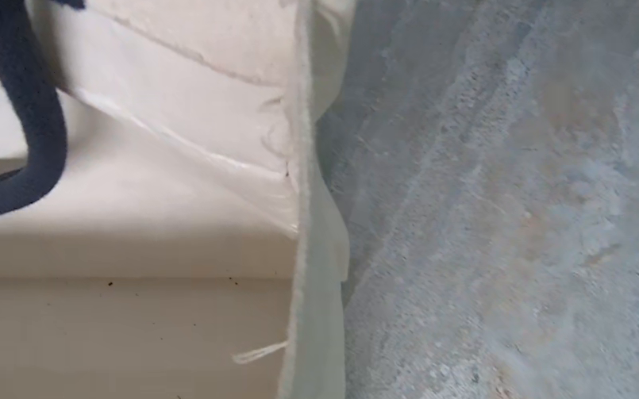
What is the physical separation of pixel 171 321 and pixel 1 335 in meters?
0.105

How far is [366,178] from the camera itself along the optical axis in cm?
35.4

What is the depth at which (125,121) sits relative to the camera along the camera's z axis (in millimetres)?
150

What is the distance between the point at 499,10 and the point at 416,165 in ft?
0.386

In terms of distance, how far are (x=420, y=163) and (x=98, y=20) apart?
264mm

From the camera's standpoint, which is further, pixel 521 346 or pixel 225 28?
pixel 521 346

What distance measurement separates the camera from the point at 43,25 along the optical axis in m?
0.126

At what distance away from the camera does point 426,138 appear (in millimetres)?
364

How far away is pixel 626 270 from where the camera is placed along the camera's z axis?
35.1cm

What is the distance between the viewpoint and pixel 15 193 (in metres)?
0.182

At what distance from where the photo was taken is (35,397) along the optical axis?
298 millimetres

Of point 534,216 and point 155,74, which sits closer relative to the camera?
point 155,74

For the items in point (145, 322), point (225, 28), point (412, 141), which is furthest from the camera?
point (412, 141)

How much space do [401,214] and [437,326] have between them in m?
0.070

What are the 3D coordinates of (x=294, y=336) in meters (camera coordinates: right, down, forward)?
(-0.004, 0.020, 0.083)

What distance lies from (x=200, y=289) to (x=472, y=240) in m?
0.173

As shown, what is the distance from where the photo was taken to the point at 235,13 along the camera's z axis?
11.3 cm

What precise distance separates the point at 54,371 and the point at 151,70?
0.242 meters

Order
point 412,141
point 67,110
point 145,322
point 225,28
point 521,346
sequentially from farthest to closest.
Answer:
point 412,141 > point 521,346 > point 145,322 > point 67,110 > point 225,28

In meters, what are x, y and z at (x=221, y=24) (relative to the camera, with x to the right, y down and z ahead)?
(-0.021, -0.033, 0.116)

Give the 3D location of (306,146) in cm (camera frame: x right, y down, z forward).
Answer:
(-0.2, -0.8, 9.6)

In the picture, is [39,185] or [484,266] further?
[484,266]

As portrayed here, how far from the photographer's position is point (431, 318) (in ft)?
1.096
